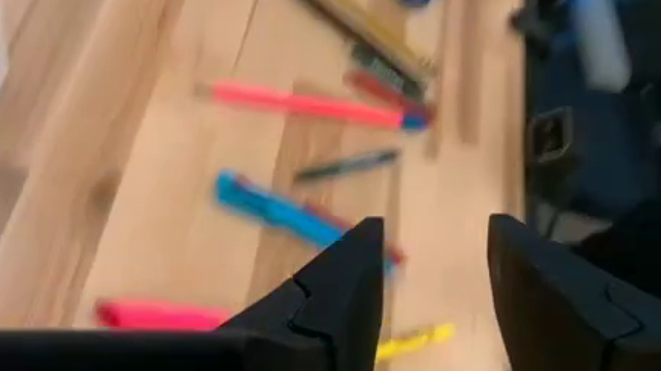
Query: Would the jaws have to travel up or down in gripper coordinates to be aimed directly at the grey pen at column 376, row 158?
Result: Down
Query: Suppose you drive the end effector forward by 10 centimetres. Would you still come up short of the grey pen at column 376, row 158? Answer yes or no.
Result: Yes
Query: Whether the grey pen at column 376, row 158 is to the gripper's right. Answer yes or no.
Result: No
